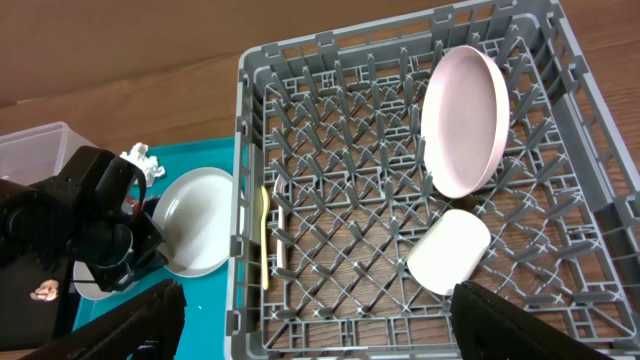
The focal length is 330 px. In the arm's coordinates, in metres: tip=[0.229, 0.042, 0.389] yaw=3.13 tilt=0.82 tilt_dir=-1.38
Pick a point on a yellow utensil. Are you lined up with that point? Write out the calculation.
Yellow utensil: pixel (265, 194)
Going straight down, the gripper lands at: (376, 302)
Error right in the image ≈ -0.164 m
Error up in the image ≈ 0.159 m
Image right, in the arm's axes = (cos(yaw), sin(yaw)) = (cos(3.13), sin(3.13)) = (-1.000, 0.012)
Image up, in the arm's axes = (-sin(yaw), cos(yaw)) = (-0.012, -1.000)
Move = error right × image right + error up × image up = -0.164 × (-1.000, 0.012) + 0.159 × (-0.012, -1.000) = (0.162, -0.161) m
Target = tip + move = (0.229, 0.042) + (0.162, -0.161) = (0.391, -0.119) m
Distance to move = √(0.162² + (-0.161)²) = 0.228 m
Lined up (within 0.02 m)? 0.228 ≥ 0.02, so no
